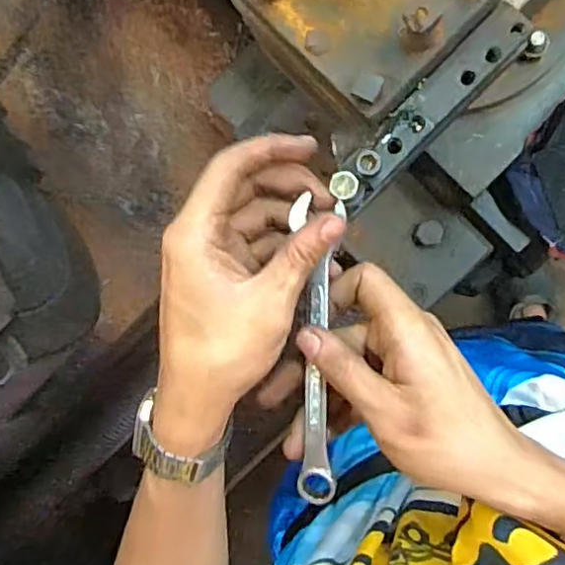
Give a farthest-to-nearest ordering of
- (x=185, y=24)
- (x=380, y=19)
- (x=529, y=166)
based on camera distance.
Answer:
(x=185, y=24)
(x=529, y=166)
(x=380, y=19)

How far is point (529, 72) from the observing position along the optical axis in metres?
0.475

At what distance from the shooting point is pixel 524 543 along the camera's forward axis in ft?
0.975

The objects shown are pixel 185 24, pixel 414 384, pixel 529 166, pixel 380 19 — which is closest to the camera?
pixel 414 384

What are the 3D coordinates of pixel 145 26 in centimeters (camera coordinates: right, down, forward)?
(-15.1, -28.5, 73.8)

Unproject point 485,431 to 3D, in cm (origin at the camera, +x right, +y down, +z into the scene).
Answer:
(9.8, 7.1, 30.4)

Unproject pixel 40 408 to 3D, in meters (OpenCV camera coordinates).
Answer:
(-0.310, 0.162, 0.845)

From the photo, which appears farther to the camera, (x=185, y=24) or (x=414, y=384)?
(x=185, y=24)

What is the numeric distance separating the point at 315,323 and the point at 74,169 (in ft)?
1.867

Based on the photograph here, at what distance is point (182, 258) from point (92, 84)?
1.788 feet

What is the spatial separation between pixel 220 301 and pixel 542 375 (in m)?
0.292

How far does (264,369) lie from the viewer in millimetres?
310

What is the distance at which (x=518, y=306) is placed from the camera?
1282 mm

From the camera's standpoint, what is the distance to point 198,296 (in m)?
0.300

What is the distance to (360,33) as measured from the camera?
1.138 feet

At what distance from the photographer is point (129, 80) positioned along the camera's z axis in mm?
758

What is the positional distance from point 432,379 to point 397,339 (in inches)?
0.98

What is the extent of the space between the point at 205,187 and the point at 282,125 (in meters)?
0.308

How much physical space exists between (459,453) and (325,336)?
8.5cm

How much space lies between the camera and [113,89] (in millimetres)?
770

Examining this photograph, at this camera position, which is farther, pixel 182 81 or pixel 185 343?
pixel 182 81

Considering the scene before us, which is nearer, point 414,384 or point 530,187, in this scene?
point 414,384

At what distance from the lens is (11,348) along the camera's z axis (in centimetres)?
40.3
